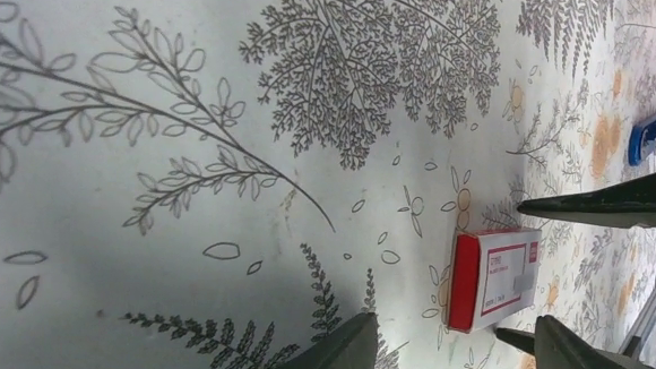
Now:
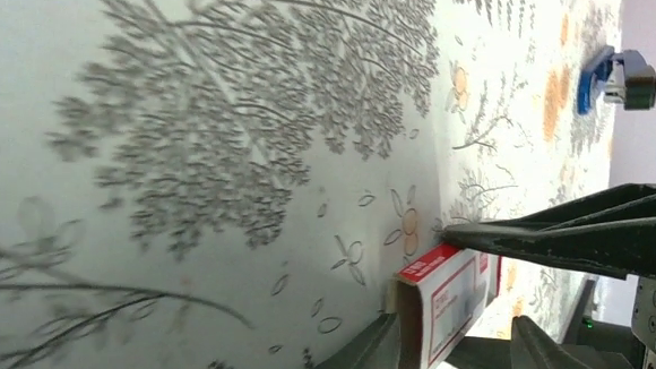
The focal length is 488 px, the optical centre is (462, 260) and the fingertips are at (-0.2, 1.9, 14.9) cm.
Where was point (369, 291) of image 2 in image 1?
[424, 244]
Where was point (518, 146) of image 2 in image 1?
[566, 172]
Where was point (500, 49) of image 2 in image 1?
[554, 81]
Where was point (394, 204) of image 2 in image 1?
[452, 179]
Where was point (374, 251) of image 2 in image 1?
[432, 212]
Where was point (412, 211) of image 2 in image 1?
[466, 191]
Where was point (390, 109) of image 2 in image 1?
[457, 100]
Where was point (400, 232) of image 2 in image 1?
[455, 205]
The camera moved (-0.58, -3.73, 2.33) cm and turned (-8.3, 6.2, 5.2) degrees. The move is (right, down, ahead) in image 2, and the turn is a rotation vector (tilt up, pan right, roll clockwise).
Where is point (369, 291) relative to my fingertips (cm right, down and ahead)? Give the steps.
Same point in image 1: (424, 244)
Lens distortion: small
Without the rotation = (424, 244) rotated by (8.3, -6.2, -5.2) degrees = (365, 178)
Parallax in y = 178 - 291 = -113 px
Pixels from centre = 178 - 260 = -82 px
Depth = (focal length * move down - pixels from centre * move ahead) / parallax = (488 * (-3.73) - (-82) * 2.33) / (-113) = (-1820.24 - (-191.06)) / (-113) = -1629.18 / (-113) = 14.4 cm
Right of the camera = (x - centre x) * depth / focal length = (369 - 462) * 14.4 / 488 = -2.7 cm
Down from the camera = (y - centre y) * depth / focal length = (291 - 260) * 14.4 / 488 = 0.9 cm
Offset = (right, down, depth) - fingertips = (-2.7, 0.9, 14.4) - (-0.2, 1.9, 14.9) = (-2.5, -1.0, -0.5) cm
Would closing now pinch that exact spot? maybe
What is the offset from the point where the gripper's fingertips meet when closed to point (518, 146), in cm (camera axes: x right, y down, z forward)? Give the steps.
Same point in image 1: (566, 172)
Lens distortion: small
Without the rotation = (566, 172) rotated by (8.3, -6.2, -5.2) degrees = (503, 92)
Parallax in y = 92 - 146 = -54 px
Pixels from centre = 92 - 260 = -168 px
Depth = (focal length * move down - pixels from centre * move ahead) / parallax = (488 * (-3.73) - (-168) * 2.33) / (-54) = (-1820.24 - (-391.44)) / (-54) = -1428.8 / (-54) = 26.5 cm
Right of the camera = (x - centre x) * depth / focal length = (518 - 462) * 26.5 / 488 = 3.0 cm
Down from the camera = (y - centre y) * depth / focal length = (146 - 260) * 26.5 / 488 = -6.2 cm
Offset = (right, down, depth) - fingertips = (3.0, -6.2, 26.5) - (-0.2, 1.9, 14.9) = (3.2, -8.1, 11.6) cm
Would closing now pinch that exact spot? no
